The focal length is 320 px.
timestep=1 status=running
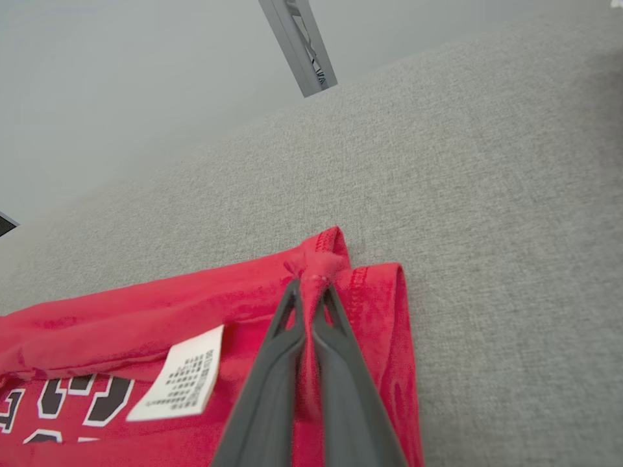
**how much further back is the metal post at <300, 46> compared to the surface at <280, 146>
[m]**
0.279

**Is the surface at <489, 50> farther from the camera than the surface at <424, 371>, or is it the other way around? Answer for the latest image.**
surface at <489, 50>

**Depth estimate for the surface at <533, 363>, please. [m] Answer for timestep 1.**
0.100

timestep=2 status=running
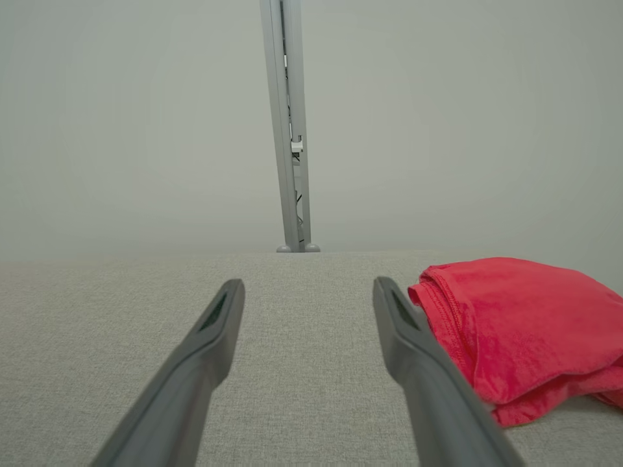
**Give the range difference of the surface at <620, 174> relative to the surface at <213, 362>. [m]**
0.607

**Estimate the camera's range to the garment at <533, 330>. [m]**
0.252

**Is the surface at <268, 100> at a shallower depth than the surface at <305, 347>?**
no

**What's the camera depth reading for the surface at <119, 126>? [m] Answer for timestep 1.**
0.689

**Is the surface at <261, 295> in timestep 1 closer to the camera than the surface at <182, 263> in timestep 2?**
yes

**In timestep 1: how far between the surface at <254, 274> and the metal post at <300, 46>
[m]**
0.523

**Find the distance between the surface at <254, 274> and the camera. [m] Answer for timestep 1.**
0.152

